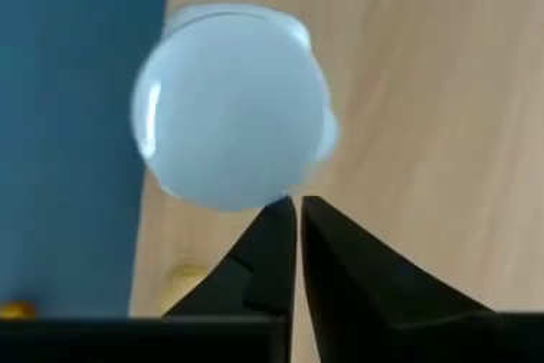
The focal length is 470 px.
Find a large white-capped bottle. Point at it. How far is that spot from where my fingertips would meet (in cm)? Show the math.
Where the fingertips would meet: at (307, 222), depth ≈ 10.9 cm
Large white-capped bottle: at (229, 105), depth ≈ 9.2 cm
Forward = object depth - fingertip depth = 9.2 - 10.9 = -1.7 cm
Right of the fingertips ≈ -1.7 cm
Down from the fingertips ≈ -2.6 cm
Total distance = sqrt(forward^2 + right^2 + down^2) = sqrt((-1.7)^2 + (-1.7)^2 + (-2.6)^2) = 3.5 cm
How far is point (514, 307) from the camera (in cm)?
19.7
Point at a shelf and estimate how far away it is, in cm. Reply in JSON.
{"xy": [481, 74], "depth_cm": 18.4}
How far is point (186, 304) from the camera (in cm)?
6.1
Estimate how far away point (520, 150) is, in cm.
18.9
